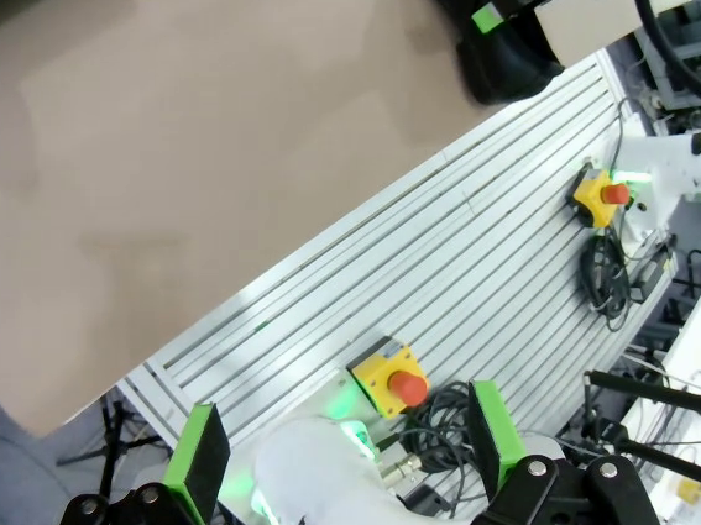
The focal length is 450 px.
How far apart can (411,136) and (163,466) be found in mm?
1191

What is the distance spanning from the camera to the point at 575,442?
2.528 ft

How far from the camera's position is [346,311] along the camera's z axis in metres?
0.583

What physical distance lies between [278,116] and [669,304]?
246.3 centimetres

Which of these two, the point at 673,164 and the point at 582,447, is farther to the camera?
the point at 582,447

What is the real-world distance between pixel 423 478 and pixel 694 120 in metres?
2.610

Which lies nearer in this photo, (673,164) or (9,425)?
(673,164)

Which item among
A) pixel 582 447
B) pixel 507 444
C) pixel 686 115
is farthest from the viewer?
pixel 686 115

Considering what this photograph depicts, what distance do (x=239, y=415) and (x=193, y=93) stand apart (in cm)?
38.6

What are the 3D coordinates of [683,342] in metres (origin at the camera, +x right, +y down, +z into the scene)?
(0.755, 0.174, 0.806)

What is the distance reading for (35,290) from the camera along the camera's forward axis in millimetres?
313

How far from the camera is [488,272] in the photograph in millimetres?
675

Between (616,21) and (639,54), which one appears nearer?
(616,21)

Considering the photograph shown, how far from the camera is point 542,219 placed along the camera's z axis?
714 mm

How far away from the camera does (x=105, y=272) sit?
0.339 m

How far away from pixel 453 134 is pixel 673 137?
53.4cm

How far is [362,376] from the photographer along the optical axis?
0.550m

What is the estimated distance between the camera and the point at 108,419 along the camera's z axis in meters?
0.974

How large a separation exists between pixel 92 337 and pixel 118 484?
1.111m

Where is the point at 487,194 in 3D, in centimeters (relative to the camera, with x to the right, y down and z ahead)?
(21.1, -10.5, 66.2)

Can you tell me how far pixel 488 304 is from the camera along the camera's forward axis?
68.0 cm

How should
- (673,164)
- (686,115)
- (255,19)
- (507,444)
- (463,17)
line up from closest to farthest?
(507,444), (255,19), (463,17), (673,164), (686,115)

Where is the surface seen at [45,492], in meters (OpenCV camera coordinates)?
(-0.983, 0.733, 1.063)
